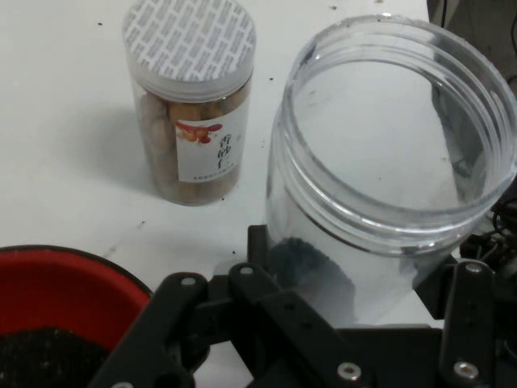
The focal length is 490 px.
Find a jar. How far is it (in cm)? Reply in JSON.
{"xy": [191, 48], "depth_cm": 23.2}
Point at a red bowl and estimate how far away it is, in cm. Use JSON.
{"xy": [65, 288], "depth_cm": 24.5}
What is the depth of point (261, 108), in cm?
37.0
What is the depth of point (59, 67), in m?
0.371
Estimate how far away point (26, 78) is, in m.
0.363
